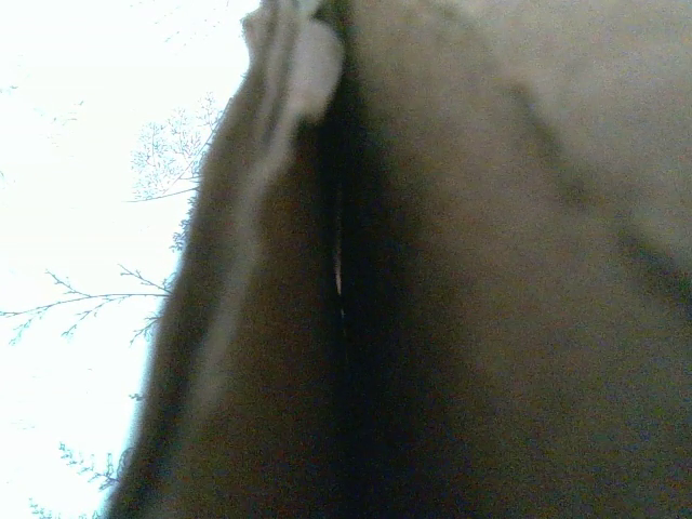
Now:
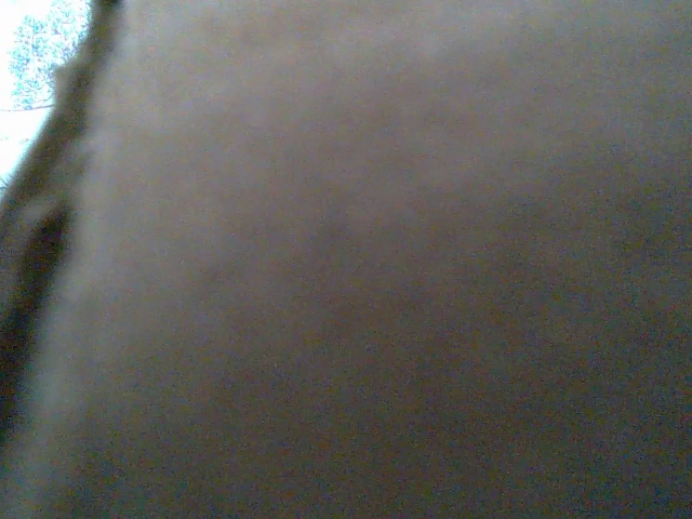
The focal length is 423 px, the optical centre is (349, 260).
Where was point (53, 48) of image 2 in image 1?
[173, 145]
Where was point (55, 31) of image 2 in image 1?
[175, 131]
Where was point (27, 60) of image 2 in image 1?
[148, 156]
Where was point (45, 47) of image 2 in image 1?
[165, 145]
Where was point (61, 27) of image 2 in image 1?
[180, 128]
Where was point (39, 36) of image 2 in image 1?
[159, 136]
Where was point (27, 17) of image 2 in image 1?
[148, 121]
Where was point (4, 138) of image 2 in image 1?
[125, 227]
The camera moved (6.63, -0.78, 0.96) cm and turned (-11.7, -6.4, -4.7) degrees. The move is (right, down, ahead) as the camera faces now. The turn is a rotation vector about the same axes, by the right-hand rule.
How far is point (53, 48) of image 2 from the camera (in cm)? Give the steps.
In image 1: (173, 145)
Lens distortion: small
Without the rotation = (173, 145) rotated by (11.7, 6.4, 4.7) degrees = (228, 39)
Parallax in x = 228 - 53 = 175 px
Pixels from centre = 228 - 349 = -121 px
Depth = (focal length * move right - pixels from centre * move ahead) / parallax = (423 * 6.63 - (-121) * 0.96) / 175 = (2804.49 - (-116.16)) / 175 = 2920.65 / 175 = 16.7 cm
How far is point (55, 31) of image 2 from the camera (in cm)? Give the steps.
In image 1: (175, 131)
Lens distortion: small
Without the rotation = (175, 131) rotated by (11.7, 6.4, 4.7) degrees = (230, 23)
Parallax in x = 230 - 55 = 175 px
Pixels from centre = 230 - 349 = -119 px
Depth = (focal length * move right - pixels from centre * move ahead) / parallax = (423 * 6.63 - (-119) * 0.96) / 175 = (2804.49 - (-114.24)) / 175 = 2918.73 / 175 = 16.7 cm
